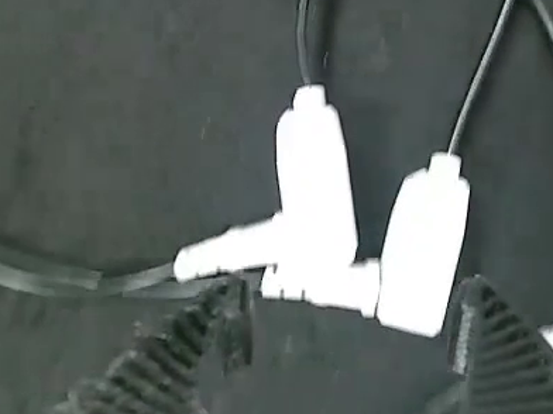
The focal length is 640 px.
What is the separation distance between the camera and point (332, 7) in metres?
0.215

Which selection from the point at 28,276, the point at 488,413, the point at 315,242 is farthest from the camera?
the point at 28,276

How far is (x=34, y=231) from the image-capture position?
9.10 inches

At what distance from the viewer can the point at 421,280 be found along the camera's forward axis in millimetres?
202

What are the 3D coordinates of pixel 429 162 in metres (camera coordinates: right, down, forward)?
(0.053, -0.015, 0.219)

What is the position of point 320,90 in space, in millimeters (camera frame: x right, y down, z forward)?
(14, -37, 202)

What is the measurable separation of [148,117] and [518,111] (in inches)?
5.00

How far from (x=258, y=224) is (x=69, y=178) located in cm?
6.8

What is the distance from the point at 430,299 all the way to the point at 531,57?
3.49 inches

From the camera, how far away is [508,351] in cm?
10.6

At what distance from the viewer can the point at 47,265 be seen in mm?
233

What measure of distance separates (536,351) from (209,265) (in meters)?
0.123

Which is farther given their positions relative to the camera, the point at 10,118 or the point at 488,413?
the point at 10,118

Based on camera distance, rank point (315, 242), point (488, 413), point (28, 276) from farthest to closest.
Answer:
point (28, 276) → point (315, 242) → point (488, 413)

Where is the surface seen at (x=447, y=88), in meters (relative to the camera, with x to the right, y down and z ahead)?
(0.058, -0.041, 0.216)

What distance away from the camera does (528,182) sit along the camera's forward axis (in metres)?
0.219

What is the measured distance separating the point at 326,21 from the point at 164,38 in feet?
0.182

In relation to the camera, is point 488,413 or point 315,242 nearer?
point 488,413

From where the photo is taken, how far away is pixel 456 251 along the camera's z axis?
0.202 m

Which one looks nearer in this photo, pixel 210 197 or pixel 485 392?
pixel 485 392

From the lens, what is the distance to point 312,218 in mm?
203

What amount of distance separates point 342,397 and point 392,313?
46mm

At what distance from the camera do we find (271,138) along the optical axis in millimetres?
222
